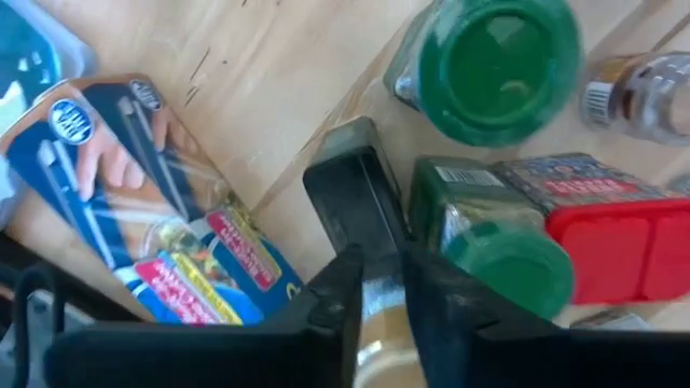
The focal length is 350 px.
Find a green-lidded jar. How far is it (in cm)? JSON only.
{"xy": [485, 68], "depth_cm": 9.5}
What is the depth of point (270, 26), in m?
0.193
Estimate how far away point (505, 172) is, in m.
0.195
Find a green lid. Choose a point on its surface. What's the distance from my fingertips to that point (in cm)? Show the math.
Where the fingertips would meet: at (379, 257), depth ~ 11.0 cm
Green lid: at (509, 254), depth ~ 11.5 cm
Forward = object depth - fingertip depth = 11.5 - 11.0 = 0.5 cm
Right of the fingertips ~ 4.3 cm
Down from the fingertips ~ 0.0 cm
Distance = sqrt(forward**2 + right**2 + down**2) = sqrt(0.5**2 + 4.3**2 + 0.0**2) = 4.3 cm
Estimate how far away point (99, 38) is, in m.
0.199
